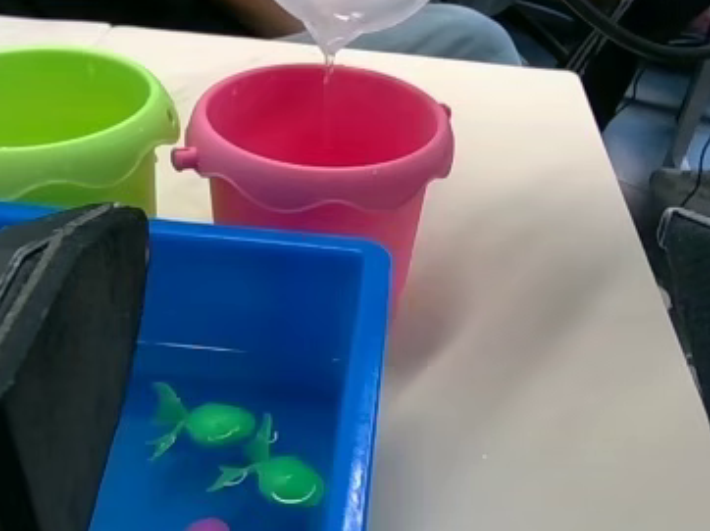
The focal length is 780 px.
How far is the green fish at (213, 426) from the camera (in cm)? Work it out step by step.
Physical size ~ 3.8 cm
Endpoints: (156, 421), (253, 431)
Size in the image = sqrt((253 - 156)**2 + (431 - 421)**2) = 98 px
Distance from the camera = focal length * physical size / size in the image = 780 * 3.8 / 98 = 30.2 cm
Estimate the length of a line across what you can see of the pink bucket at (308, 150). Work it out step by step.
Physical size ~ 10.9 cm
Endpoints: (196, 104), (422, 198)
Size in the image = sqrt((422 - 196)**2 + (198 - 104)**2) = 245 px
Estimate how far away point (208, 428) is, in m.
0.280
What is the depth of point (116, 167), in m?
0.311
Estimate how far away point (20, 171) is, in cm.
29.4
